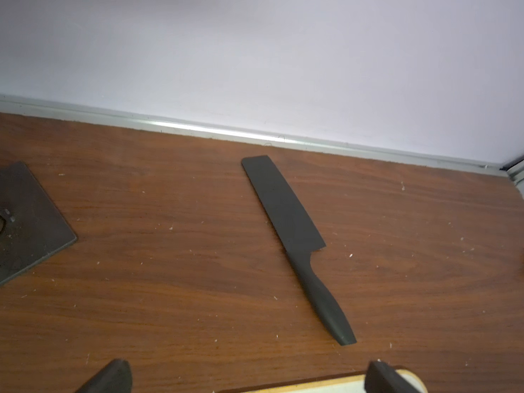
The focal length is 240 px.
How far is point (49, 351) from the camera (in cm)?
22.8
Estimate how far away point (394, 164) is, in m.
0.45
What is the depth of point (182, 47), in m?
0.32
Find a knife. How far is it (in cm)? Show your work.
Pixel: (302, 240)
Edge pixels: (260, 156), (351, 343)
Size in the image = sqrt((351 - 260)^2 + (343 - 156)^2) = 208 px
Real size ≈ 28.2 cm
Distance = focal length * real size / size in the image = 240 * 28.2 / 208 = 32.5 cm
